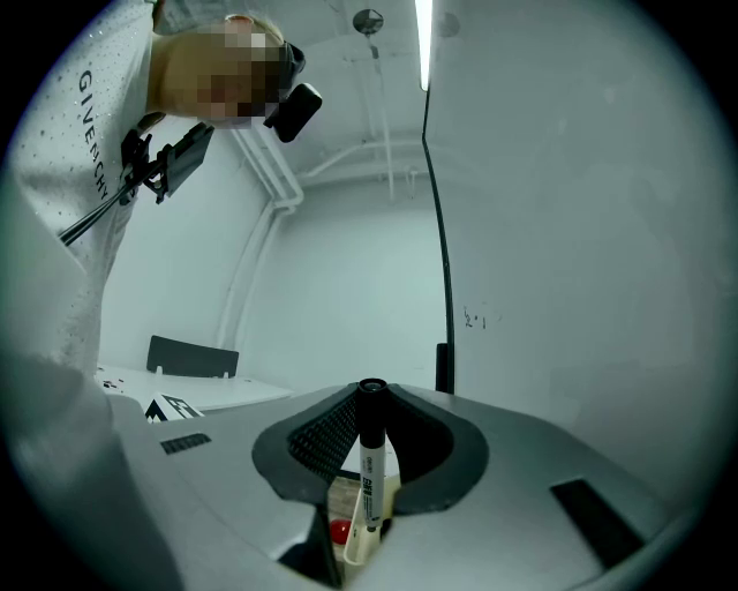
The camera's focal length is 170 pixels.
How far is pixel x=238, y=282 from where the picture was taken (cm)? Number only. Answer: 157.5
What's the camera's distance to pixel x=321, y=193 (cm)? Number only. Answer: 235.7
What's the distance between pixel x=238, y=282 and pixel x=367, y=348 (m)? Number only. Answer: 1.489
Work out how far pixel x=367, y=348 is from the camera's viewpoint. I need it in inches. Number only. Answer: 60.0
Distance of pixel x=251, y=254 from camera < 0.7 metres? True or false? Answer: False.
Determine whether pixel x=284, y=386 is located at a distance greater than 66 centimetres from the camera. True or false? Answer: True.
